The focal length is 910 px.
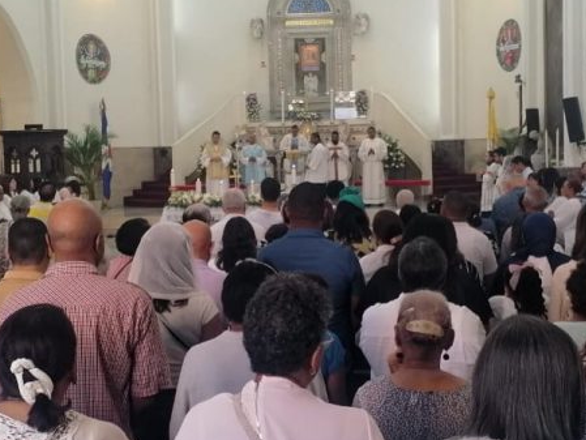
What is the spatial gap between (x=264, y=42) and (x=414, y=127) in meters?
4.89

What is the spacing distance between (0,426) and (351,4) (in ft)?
75.8

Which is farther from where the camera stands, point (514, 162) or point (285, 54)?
point (285, 54)

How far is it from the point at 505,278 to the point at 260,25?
19753 millimetres

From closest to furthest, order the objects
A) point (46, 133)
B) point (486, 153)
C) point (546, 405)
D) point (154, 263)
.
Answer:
1. point (546, 405)
2. point (154, 263)
3. point (46, 133)
4. point (486, 153)

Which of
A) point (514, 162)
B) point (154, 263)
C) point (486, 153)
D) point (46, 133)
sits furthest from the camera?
point (486, 153)

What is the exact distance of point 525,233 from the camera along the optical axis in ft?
18.5

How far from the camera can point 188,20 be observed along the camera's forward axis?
24.1 meters

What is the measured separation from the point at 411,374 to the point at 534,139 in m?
15.8

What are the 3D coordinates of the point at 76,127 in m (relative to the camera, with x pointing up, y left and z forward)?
(2.14, 4.99, 21.17)

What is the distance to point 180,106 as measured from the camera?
24.2 m

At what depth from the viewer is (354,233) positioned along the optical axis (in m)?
6.61

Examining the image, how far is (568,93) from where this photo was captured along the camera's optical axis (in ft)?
49.0

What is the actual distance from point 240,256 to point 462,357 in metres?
1.72

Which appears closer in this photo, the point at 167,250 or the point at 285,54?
the point at 167,250

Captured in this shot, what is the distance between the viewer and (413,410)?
9.34 ft

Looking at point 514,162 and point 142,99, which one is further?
point 142,99

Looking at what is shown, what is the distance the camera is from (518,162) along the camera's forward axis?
12.1 m

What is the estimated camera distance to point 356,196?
8.18m

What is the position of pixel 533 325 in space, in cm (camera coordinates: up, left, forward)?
(-26, -60, 226)

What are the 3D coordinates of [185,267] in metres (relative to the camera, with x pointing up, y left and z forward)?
(-0.21, 0.48, 4.10)

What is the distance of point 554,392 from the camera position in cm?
220

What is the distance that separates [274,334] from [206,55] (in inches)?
890
